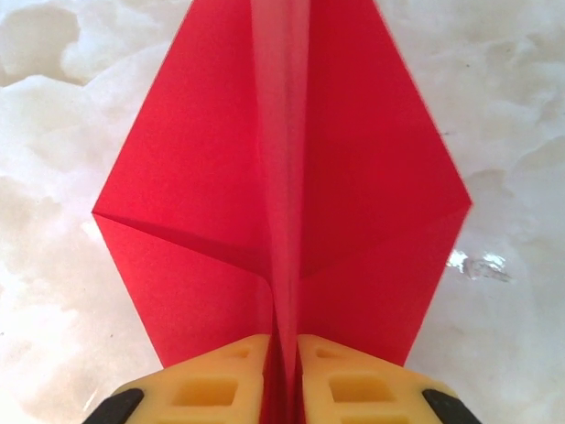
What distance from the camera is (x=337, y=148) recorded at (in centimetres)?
10.2

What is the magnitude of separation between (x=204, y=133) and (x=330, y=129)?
0.118 feet

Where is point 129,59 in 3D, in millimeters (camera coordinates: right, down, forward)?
(-49, -49, 115)

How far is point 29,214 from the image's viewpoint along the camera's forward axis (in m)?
0.113

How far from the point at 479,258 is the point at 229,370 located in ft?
0.271

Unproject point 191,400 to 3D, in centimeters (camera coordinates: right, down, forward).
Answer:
(-1.8, 3.7, 7.0)

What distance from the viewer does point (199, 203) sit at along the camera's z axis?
10.4cm

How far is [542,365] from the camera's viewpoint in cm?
10.7

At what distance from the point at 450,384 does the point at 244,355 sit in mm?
70

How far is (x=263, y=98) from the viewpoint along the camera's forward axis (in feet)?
0.343

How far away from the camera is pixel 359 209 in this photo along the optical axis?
0.333 feet

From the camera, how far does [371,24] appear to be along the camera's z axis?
0.354 feet

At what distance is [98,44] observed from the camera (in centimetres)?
11.6

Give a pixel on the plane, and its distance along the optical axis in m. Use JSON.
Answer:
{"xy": [354, 193], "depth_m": 0.102}

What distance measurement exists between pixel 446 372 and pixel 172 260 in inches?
3.49
